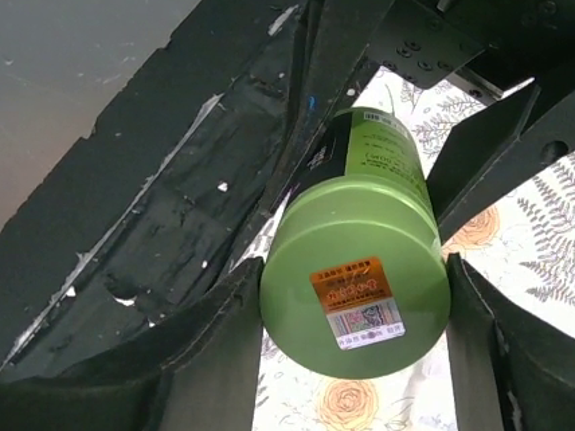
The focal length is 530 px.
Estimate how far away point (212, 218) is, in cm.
34.6
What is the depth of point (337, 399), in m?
0.329
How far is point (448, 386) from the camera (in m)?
0.339
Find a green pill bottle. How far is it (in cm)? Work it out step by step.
Location: (355, 285)
Edges: (266, 261), (436, 228)
Apparent size = sqrt((436 - 266)**2 + (261 - 228)**2) = 173 px
True size ~ 4.4 cm
Distance = focal length * true size / apparent size = 530 * 4.4 / 173 = 13.5 cm
